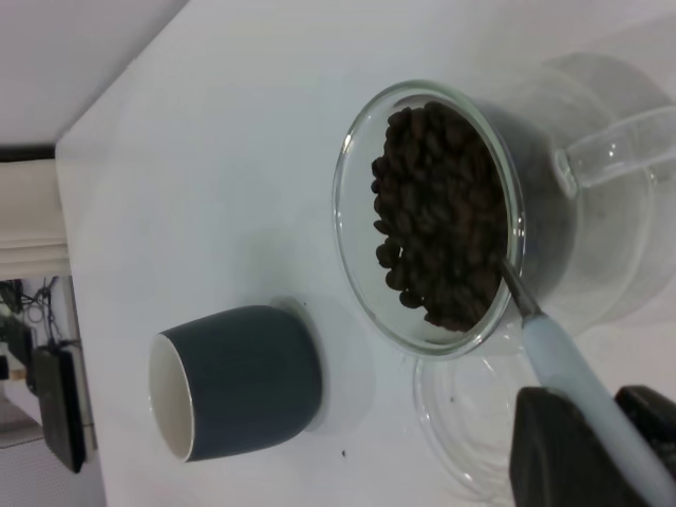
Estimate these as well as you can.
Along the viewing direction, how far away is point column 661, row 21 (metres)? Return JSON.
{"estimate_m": 0.206}
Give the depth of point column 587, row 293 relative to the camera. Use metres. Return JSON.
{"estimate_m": 0.241}
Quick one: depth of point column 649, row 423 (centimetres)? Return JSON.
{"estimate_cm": 11.3}
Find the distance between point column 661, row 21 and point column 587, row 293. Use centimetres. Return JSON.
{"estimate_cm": 9.5}
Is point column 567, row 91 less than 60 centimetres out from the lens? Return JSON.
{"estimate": true}
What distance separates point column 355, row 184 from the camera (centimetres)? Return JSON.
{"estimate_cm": 23.9}
